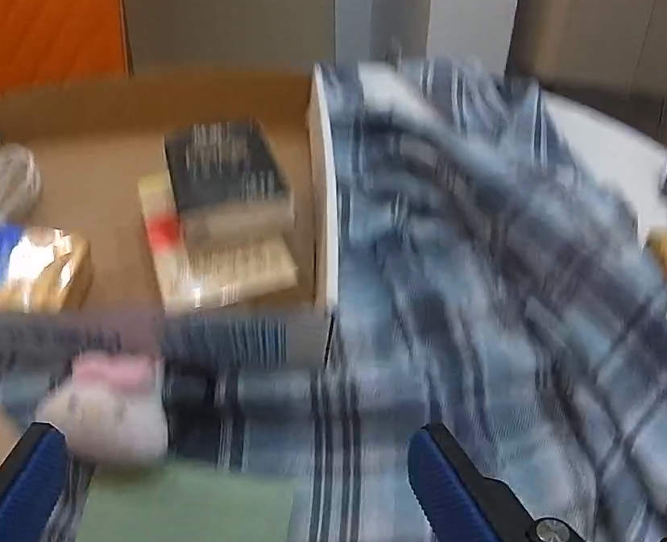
Where in the image do you see the plush toy, and how far from the camera (in m)? Not visible? Then just say unknown. Answer: (110, 407), 0.142 metres
Camera-to-pixel (188, 95) range? Answer: 0.289 metres.
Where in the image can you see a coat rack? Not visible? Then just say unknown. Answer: unknown
What's the distance to pixel (503, 66) from the camera position? Answer: 1.180 metres.
